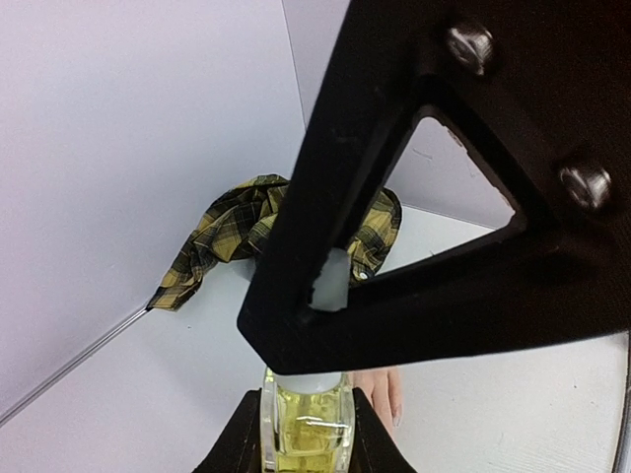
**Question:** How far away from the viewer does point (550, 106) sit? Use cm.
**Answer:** 3.1 centimetres

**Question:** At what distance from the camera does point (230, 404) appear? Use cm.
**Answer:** 37.3 centimetres

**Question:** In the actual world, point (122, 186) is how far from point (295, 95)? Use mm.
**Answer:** 448 millimetres

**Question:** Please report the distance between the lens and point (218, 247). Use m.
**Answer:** 0.605 metres

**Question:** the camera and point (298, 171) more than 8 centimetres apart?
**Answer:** no

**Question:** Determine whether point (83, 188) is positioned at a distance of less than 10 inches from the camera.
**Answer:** no

